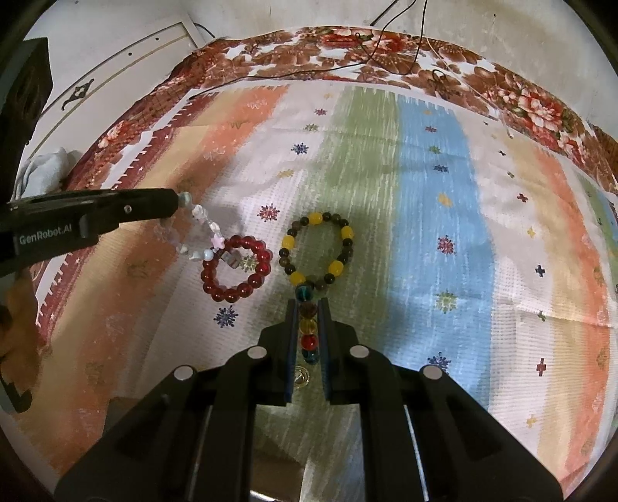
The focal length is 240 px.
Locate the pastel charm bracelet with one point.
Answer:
(201,228)

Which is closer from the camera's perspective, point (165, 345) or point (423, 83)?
point (165, 345)

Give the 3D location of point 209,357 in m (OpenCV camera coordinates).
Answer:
(-0.086, 0.093, 0.178)

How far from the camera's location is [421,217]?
232 mm

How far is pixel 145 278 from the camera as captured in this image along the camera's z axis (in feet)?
0.723

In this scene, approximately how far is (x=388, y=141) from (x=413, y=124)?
79mm

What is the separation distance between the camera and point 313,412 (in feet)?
0.498

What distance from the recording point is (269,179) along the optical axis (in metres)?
0.276

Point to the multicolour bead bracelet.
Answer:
(308, 323)

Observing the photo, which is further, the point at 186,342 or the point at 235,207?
the point at 235,207

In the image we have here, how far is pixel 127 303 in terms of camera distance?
0.204 meters

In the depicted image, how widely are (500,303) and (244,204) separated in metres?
0.295

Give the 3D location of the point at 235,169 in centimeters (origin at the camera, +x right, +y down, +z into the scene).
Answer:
(-9.7, -10.6, 29.1)

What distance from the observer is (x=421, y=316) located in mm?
182

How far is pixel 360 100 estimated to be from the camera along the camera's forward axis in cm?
36.5

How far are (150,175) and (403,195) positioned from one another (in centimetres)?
38.2

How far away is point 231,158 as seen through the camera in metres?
0.305

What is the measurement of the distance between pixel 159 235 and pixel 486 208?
0.406 metres

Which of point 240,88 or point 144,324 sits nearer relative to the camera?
point 144,324

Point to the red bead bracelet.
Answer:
(236, 268)
